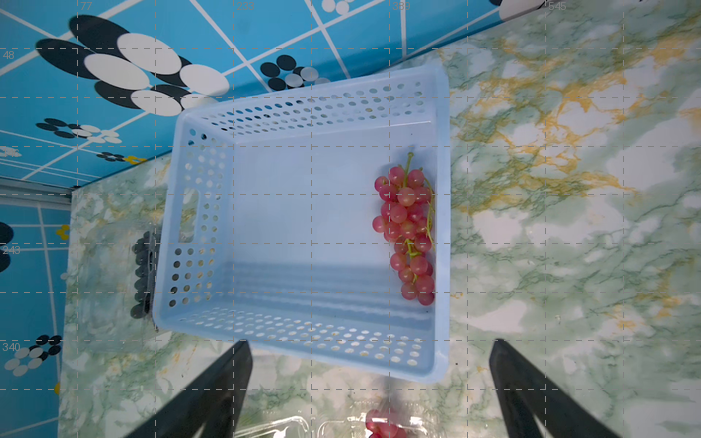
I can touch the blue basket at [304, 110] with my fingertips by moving 3 inches left, 2 inches up and 10 inches forward.
